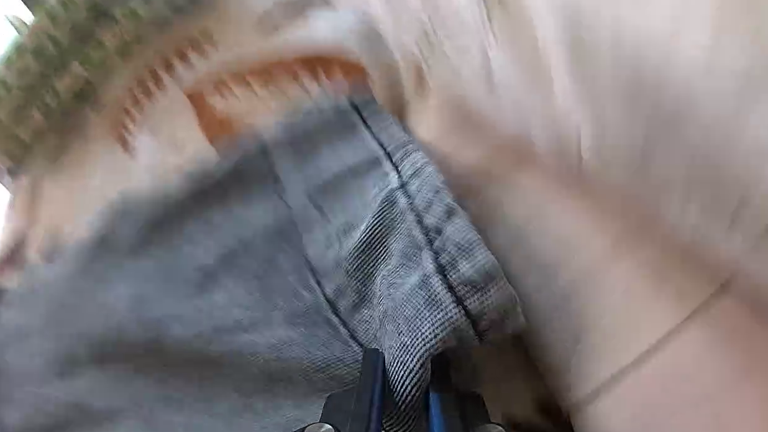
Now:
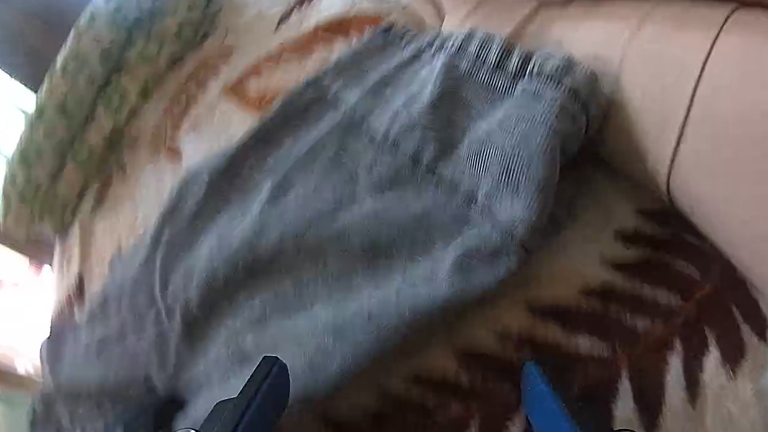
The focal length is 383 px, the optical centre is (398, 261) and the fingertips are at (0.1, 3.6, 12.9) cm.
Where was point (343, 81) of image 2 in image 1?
[294, 163]
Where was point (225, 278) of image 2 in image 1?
[133, 341]
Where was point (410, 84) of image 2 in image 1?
[353, 204]
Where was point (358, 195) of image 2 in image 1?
[273, 318]
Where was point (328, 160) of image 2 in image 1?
[252, 263]
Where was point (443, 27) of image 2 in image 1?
[418, 121]
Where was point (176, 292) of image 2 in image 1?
[89, 323]
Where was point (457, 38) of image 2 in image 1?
[413, 165]
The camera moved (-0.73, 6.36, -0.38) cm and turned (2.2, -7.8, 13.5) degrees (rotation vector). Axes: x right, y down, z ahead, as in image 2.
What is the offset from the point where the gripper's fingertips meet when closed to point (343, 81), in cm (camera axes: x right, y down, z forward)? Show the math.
Match in image 1: (294, 163)
Lens distortion: too large to triangulate
Depth by eye ≈ 18.9 cm
Right of the camera ≈ -2.9 cm
Down from the camera ≈ -9.7 cm
Offset = (right, down, depth) - fingertips = (-2.9, -9.7, 18.9) - (0.1, 3.6, 12.9) = (-3.0, -13.3, 6.0) cm
If I closed now, would that point be between the fingertips? no
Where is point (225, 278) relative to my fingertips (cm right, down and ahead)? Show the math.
Match in image 1: (133, 341)
Lens distortion: too large to triangulate
Depth by eye ≈ 16.9 cm
Right of the camera ≈ -8.2 cm
Down from the camera ≈ 0.8 cm
Offset = (right, down, depth) - fingertips = (-8.2, 0.8, 16.9) - (0.1, 3.6, 12.9) = (-8.3, -2.8, 4.0) cm
If I closed now, would that point be between the fingertips? no
